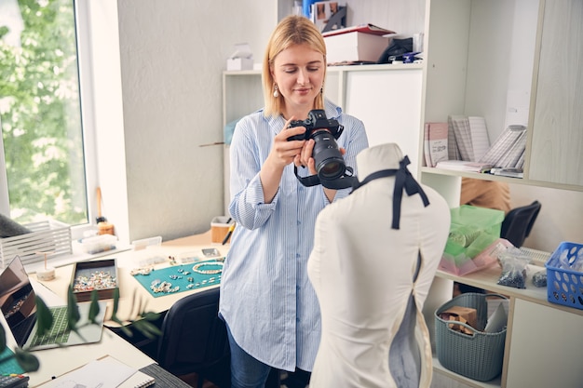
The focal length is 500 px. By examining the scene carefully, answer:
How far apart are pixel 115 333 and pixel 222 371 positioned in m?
0.72

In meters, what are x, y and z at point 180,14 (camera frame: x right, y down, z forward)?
(-0.58, -0.93, 2.62)

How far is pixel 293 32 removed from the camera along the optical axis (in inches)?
57.2

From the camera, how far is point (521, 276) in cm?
180

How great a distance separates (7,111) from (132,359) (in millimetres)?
1569

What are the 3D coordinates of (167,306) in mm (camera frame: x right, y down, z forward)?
(-458, 415, 1858)

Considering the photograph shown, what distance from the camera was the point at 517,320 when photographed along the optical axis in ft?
5.75

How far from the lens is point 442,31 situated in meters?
1.93

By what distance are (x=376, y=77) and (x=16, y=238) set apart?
5.53 ft

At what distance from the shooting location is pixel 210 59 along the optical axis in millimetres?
2777

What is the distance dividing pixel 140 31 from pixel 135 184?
0.76 metres

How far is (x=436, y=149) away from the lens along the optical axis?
6.51 ft

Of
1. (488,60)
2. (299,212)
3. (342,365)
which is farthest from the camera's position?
(488,60)

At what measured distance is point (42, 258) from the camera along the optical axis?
7.46 feet

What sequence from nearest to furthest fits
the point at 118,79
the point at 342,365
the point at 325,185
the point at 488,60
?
the point at 342,365 < the point at 325,185 < the point at 488,60 < the point at 118,79

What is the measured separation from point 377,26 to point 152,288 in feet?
4.91

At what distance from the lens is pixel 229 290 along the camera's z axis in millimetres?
1577

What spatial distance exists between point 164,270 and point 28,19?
136 cm

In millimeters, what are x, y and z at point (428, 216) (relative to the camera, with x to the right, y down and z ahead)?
(246, 40, 904)

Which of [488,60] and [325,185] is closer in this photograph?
[325,185]

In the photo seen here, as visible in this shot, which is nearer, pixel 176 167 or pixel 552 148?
pixel 552 148

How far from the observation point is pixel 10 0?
2.31m

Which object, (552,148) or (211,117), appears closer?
(552,148)
